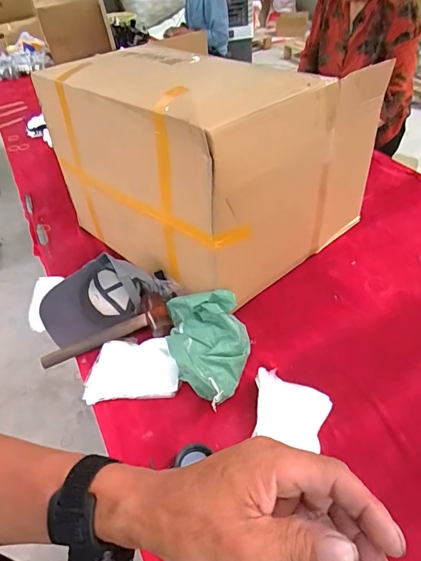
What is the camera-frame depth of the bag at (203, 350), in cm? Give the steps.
Opposite edges: (214, 290), (214, 411)
Real size across the line of sight: about 24.2 cm
Size in the image = 411 - 290 = 121 px
Focal length: about 400 px
Depth = focal length * real size / size in the image = 400 * 24.2 / 121 = 80.0 cm
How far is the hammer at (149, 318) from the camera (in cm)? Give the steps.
Opposite edges: (44, 369), (162, 298)
Real size across the line of sight: about 30.3 cm
Size in the image = sqrt((162 - 44)^2 + (369 - 298)^2) = 138 px
Depth = focal length * real size / size in the image = 400 * 30.3 / 138 = 87.8 cm
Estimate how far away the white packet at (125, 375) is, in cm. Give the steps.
Opposite edges: (85, 382), (178, 373)
Real size across the line of sight: about 19.6 cm
Size in the image = sqrt((178 - 85)^2 + (382 - 373)^2) = 93 px
Depth = focal length * real size / size in the image = 400 * 19.6 / 93 = 84.3 cm
